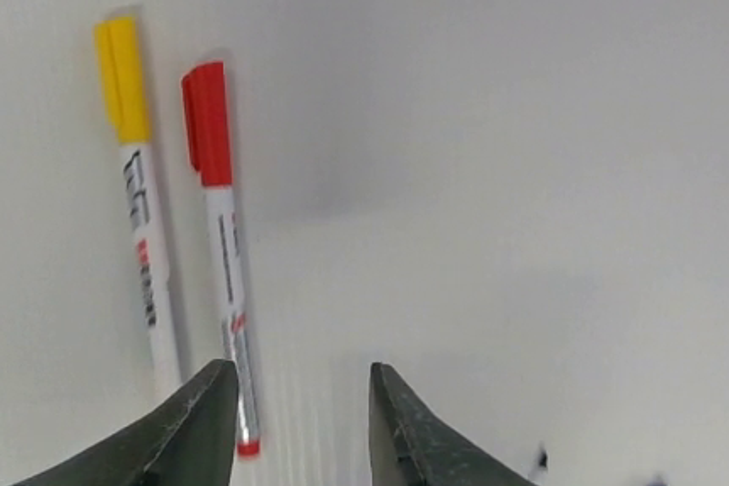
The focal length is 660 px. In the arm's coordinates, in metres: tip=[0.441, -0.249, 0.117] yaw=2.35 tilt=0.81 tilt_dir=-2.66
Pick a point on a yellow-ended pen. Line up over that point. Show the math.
Yellow-ended pen: at (115, 36)
Spot straight below the gripper: (258, 318)
Gap right in the picture ≈ -0.047 m
Gap up in the picture ≈ 0.094 m
Picture right, in the arm's axes = (cos(yaw), sin(yaw)) = (cos(2.35), sin(2.35)) = (-0.703, 0.711)
Picture up, in the arm's axes = (-sin(yaw), cos(yaw)) = (-0.711, -0.703)
Move = gap right * picture right + gap up * picture up = -0.047 * (-0.703, 0.711) + 0.094 * (-0.711, -0.703) = (-0.034, -0.099) m
Goal = tip + move = (0.441, -0.249) + (-0.034, -0.099) = (0.407, -0.348) m
Length of the move = sqrt((-0.034)^2 + (-0.099)^2) = 0.105 m
Lined up to begin with (within 0.02 m)? 0.105 >= 0.02, so no
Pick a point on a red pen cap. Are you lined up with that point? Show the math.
Red pen cap: at (205, 83)
Spot straight below the gripper: (258, 318)
Gap right in the picture ≈ -0.019 m
Gap up in the picture ≈ 0.082 m
Picture right, in the arm's axes = (cos(yaw), sin(yaw)) = (cos(2.35), sin(2.35)) = (-0.703, 0.711)
Picture up, in the arm's axes = (-sin(yaw), cos(yaw)) = (-0.711, -0.703)
Move = gap right * picture right + gap up * picture up = -0.019 * (-0.703, 0.711) + 0.082 * (-0.711, -0.703) = (-0.045, -0.071) m
Goal = tip + move = (0.441, -0.249) + (-0.045, -0.071) = (0.396, -0.320) m
Length of the move = sqrt((-0.045)^2 + (-0.071)^2) = 0.084 m
Lined up (within 0.02 m)? 0.084 >= 0.02, so no
